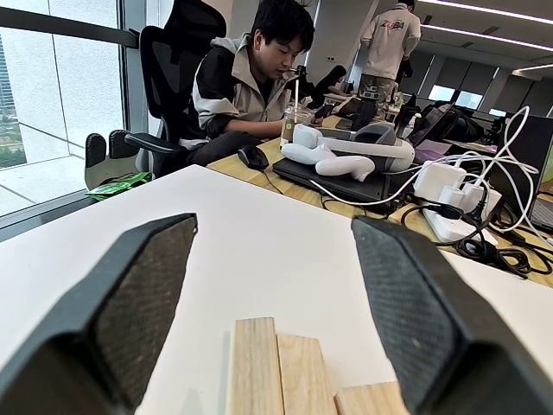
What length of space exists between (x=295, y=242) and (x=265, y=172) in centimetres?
27.4

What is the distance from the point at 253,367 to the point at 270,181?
41.3cm

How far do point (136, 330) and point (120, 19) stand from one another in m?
1.785

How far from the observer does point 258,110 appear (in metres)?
1.038

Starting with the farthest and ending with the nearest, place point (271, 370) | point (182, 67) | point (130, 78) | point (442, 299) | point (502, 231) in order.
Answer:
point (130, 78) > point (182, 67) > point (502, 231) > point (271, 370) > point (442, 299)

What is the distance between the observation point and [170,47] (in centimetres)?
106.9

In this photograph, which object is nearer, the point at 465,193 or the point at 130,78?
the point at 465,193

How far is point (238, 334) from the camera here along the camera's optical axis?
20.1 cm

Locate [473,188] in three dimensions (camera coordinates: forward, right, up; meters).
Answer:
(0.500, 0.378, 0.050)

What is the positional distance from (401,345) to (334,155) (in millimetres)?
560

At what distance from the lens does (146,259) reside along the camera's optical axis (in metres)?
0.067

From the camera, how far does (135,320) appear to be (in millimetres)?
62

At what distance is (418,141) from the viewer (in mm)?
866

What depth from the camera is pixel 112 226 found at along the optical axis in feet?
1.020

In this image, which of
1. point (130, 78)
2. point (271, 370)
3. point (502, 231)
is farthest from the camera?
point (130, 78)

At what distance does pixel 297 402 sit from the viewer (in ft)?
0.544

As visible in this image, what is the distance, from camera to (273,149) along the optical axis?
2.535 ft

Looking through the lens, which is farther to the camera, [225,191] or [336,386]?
[225,191]

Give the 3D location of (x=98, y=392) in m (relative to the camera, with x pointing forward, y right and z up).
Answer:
(0.054, -0.036, -0.037)

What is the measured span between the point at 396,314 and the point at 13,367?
77mm

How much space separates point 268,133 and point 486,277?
75.3 centimetres

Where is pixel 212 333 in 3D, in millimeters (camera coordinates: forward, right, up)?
(219, -52, -99)

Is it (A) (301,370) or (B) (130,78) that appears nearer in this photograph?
(A) (301,370)
